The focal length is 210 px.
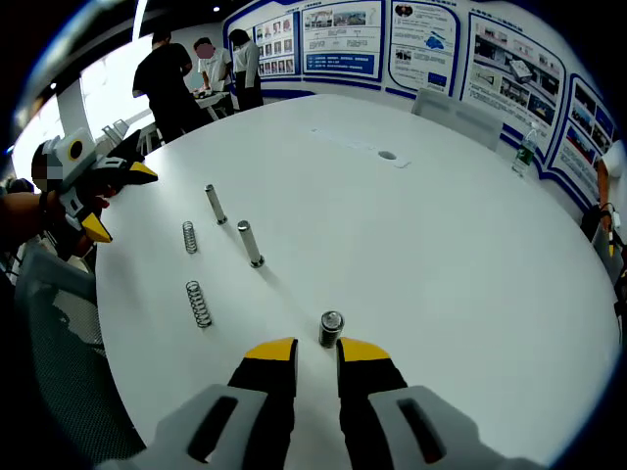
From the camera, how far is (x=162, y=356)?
0.139 m

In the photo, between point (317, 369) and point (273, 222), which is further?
point (273, 222)

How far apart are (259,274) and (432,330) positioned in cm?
18.6

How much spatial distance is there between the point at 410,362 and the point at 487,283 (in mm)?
152

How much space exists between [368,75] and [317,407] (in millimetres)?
2536

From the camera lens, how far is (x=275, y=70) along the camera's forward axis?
7.823 ft

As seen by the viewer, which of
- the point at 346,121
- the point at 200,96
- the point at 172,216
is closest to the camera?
the point at 172,216

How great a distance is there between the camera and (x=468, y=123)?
0.603 metres

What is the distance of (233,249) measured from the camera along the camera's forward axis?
23.2 centimetres

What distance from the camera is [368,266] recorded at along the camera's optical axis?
0.707ft

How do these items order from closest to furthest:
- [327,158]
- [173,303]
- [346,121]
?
[173,303], [327,158], [346,121]

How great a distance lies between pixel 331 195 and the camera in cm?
29.8

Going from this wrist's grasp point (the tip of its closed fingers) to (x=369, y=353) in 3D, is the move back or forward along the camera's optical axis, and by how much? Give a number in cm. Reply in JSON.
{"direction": "back", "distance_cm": 4.2}

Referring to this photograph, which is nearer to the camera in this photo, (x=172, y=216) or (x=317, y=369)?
(x=317, y=369)

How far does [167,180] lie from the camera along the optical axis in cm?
35.7

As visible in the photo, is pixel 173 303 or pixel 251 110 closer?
pixel 173 303

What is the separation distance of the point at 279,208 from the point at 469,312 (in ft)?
0.899

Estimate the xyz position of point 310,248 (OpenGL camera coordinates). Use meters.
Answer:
(-0.008, -0.007, -0.232)

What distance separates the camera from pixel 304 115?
613 millimetres

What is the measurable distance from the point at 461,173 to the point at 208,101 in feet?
7.346

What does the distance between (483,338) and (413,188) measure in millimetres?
257

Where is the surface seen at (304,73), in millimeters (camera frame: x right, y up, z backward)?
(-185, 2327, -2158)

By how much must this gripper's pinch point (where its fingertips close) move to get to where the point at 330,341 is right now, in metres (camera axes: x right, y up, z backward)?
(0.006, -0.013, -0.017)

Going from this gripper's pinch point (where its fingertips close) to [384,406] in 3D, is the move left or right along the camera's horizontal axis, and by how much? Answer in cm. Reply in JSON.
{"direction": "right", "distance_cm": 1.7}

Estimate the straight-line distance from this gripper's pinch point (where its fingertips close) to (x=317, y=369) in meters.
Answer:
0.049

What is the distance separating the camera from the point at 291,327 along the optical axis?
17.3 centimetres

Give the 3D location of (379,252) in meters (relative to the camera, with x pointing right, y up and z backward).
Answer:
(0.071, -0.012, -0.229)
